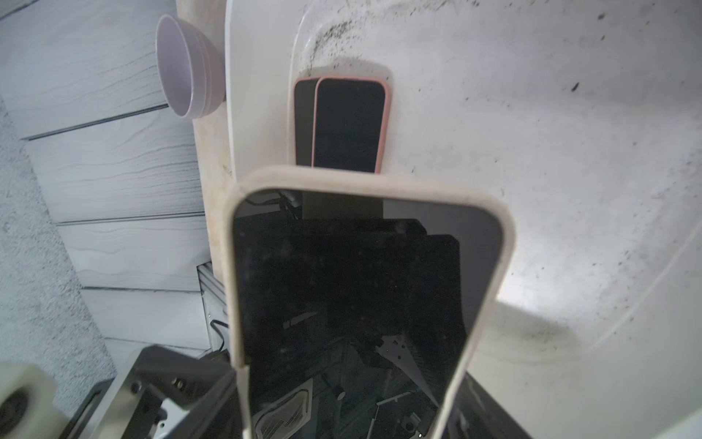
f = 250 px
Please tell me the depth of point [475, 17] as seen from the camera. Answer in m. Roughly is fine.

0.17 m

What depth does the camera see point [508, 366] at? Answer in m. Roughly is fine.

0.21 m

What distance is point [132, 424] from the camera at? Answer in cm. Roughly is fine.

16 cm

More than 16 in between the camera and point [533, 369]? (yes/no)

No

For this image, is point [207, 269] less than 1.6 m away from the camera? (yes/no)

Yes

